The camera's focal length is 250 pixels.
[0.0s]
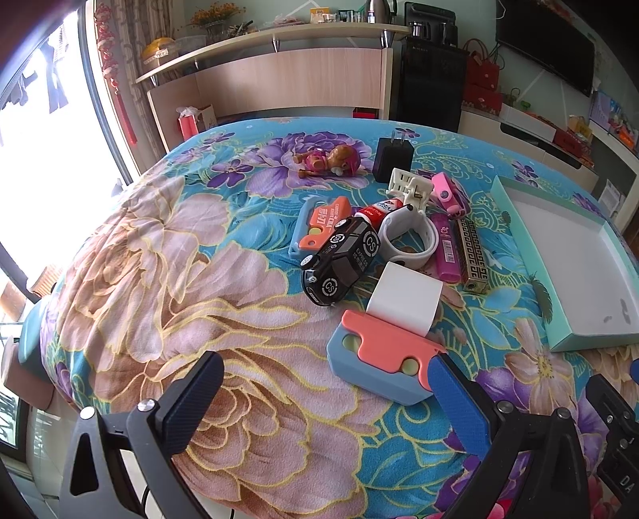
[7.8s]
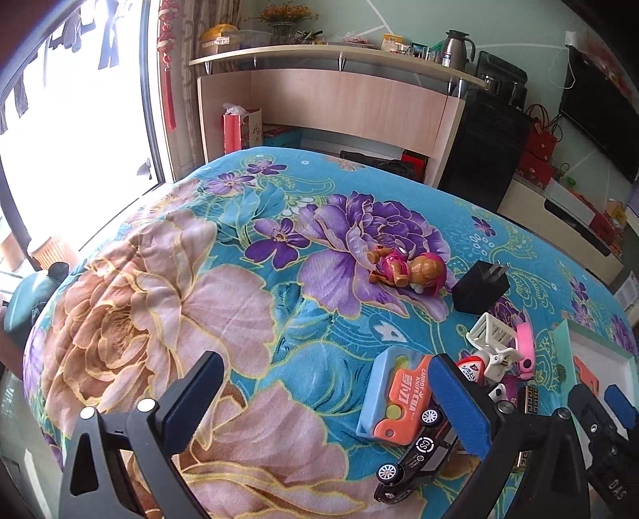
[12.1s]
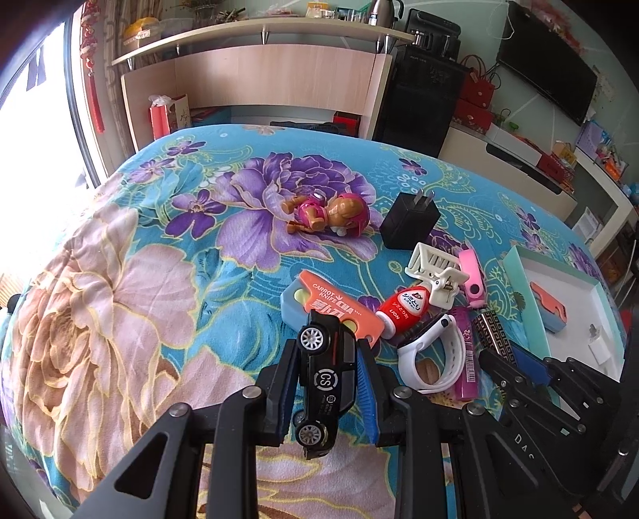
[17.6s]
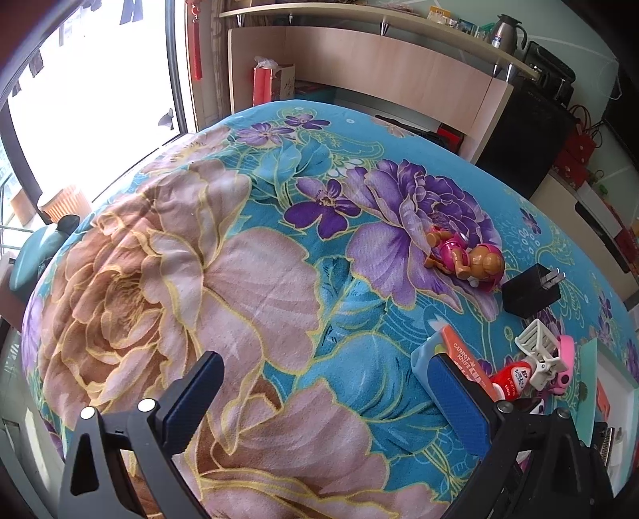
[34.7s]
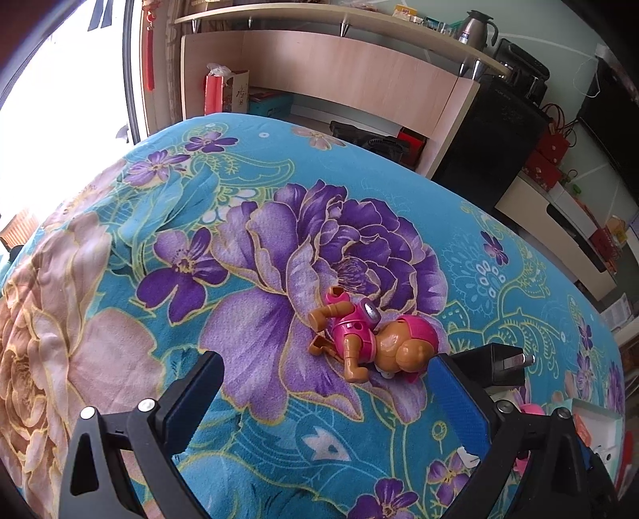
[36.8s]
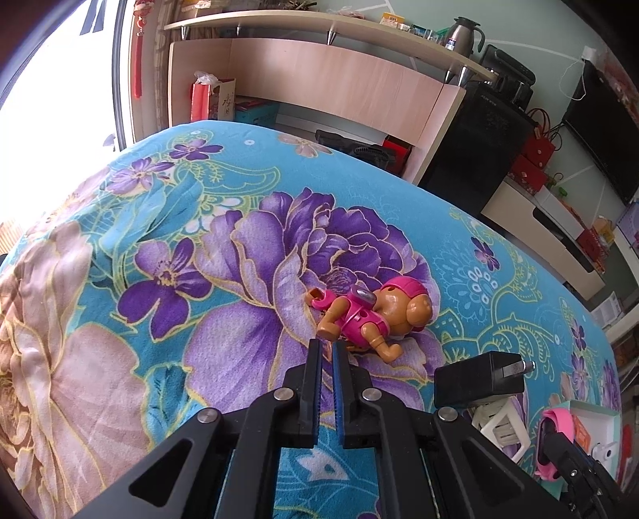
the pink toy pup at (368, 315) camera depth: 13.8 centimeters.
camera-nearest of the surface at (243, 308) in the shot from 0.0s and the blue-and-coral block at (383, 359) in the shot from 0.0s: The blue-and-coral block at (383, 359) in the shot from 0.0s.
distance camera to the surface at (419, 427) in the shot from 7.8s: 12.6 centimeters.
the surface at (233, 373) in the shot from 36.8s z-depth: 12.1 centimeters.
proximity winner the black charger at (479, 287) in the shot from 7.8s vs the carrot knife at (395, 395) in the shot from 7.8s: The carrot knife.
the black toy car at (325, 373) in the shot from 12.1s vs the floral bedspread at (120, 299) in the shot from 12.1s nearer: The black toy car.
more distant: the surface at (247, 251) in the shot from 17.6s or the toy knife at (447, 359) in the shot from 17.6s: The surface at (247, 251) in the shot from 17.6s.
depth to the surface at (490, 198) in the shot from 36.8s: 96.8 centimeters.
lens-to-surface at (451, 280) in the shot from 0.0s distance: 18.3 centimeters.
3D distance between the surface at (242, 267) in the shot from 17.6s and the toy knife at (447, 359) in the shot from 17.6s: 14.4 centimeters.
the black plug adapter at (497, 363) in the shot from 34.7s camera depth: 10.9 centimeters.
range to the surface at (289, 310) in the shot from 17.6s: 15.9 centimeters.
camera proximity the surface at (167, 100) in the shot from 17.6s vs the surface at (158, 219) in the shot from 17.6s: The surface at (158, 219) in the shot from 17.6s.
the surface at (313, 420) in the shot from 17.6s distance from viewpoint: 12.5 centimeters.
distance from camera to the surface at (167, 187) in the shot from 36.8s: 18.8 centimeters.
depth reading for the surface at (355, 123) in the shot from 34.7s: 126.3 centimeters.
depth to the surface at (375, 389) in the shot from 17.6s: 13.7 centimeters.
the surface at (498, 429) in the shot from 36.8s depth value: 11.0 centimeters.
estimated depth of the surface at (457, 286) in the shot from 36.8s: 20.1 centimeters.
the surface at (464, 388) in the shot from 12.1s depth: 14.7 centimeters.
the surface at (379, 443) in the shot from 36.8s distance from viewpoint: 6.5 centimeters.
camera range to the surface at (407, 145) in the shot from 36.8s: 113.3 centimeters.
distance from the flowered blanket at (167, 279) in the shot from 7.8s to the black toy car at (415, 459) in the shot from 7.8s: 24.7 centimeters.
